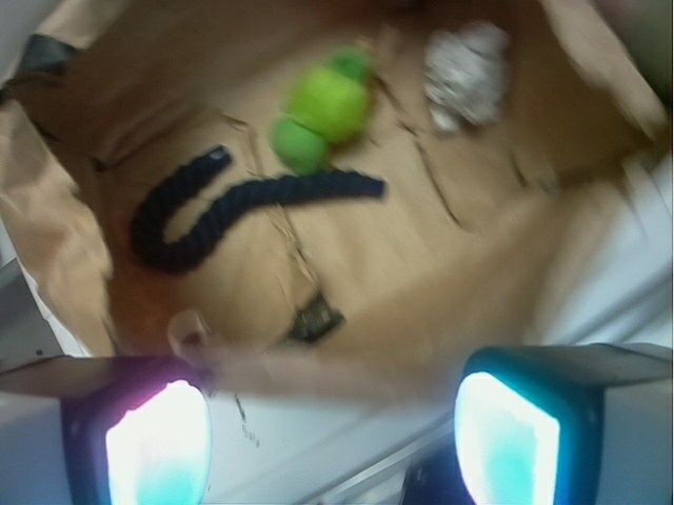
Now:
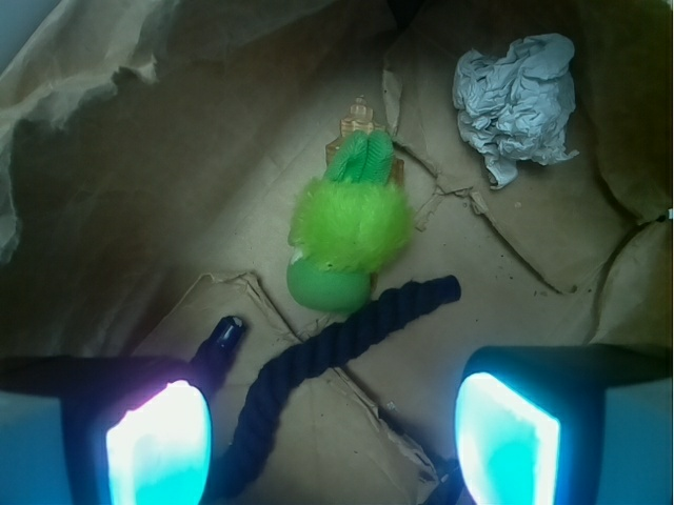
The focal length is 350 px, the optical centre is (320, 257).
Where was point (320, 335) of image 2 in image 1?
[276, 179]
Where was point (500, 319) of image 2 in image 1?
[407, 224]
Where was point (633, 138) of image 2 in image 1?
[538, 120]
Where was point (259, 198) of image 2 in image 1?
[274, 82]
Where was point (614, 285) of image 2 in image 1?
[497, 229]
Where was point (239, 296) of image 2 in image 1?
[233, 138]
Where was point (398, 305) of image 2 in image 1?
[338, 180]
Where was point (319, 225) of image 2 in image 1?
[302, 87]
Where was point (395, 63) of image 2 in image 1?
[400, 28]
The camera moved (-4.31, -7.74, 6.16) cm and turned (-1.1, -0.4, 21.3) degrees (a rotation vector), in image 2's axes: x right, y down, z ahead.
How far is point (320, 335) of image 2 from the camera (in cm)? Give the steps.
Same point in image 1: (276, 179)
Lens distortion: small
With the camera's turn undone = (276, 179) rotated by (1.1, 0.4, -21.3) degrees = (252, 193)
Disparity in y = 193 - 335 = -142 px
Pixels from centre = 193 - 257 = -64 px
Depth = (focal length * move down - pixels from centre * move ahead) / disparity = (350 * (-7.74) - (-64) * 6.16) / (-142) = (-2709 - (-394.24)) / (-142) = -2314.76 / (-142) = 16.3 cm
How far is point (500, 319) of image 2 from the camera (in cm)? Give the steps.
Same point in image 1: (407, 224)
Lens distortion: small
With the camera's turn undone = (407, 224) rotated by (1.1, 0.4, -21.3) degrees = (391, 187)
Disparity in y = 187 - 319 = -132 px
Pixels from centre = 187 - 257 = -70 px
Depth = (focal length * move down - pixels from centre * move ahead) / disparity = (350 * (-7.74) - (-70) * 6.16) / (-132) = (-2709 - (-431.2)) / (-132) = -2277.8 / (-132) = 17.3 cm
